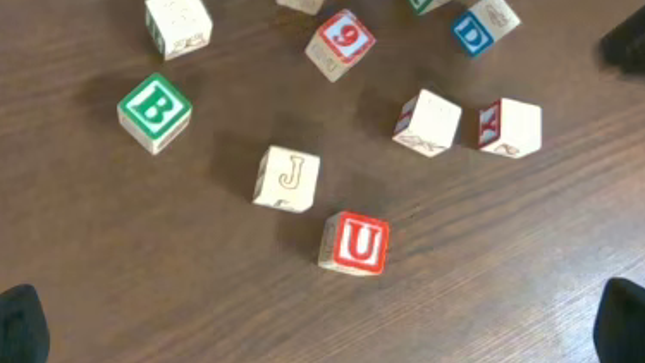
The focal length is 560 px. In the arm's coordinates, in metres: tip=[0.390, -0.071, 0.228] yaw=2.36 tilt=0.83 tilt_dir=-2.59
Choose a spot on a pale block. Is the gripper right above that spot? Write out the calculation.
Pale block: at (282, 186)
Going straight down, the gripper lands at: (214, 315)
Error right in the picture ≈ 0.031 m
Error up in the picture ≈ 0.070 m
Picture right, in the arm's axes = (cos(yaw), sin(yaw)) = (cos(2.36), sin(2.36)) = (-0.710, 0.704)
Picture up, in the arm's axes = (-sin(yaw), cos(yaw)) = (-0.704, -0.710)
Move = error right · picture right + error up · picture up = 0.031 · (-0.710, 0.704) + 0.070 · (-0.704, -0.710) = (-0.071, -0.028) m
Goal = tip + move = (0.390, -0.071) + (-0.071, -0.028) = (0.319, -0.099) m
Length of the move = √((-0.071)² + (-0.028)²) = 0.076 m
Lined up (within 0.02 m)? 0.076 ≥ 0.02, so no
